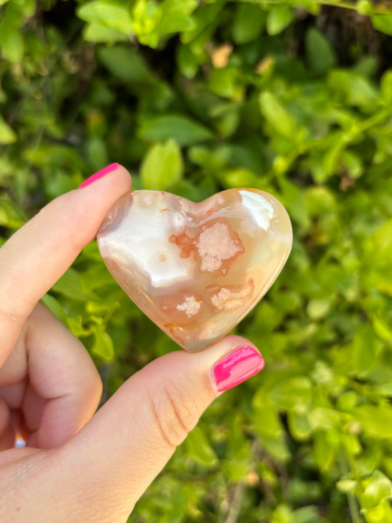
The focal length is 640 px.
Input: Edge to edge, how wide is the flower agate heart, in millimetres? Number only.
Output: 58
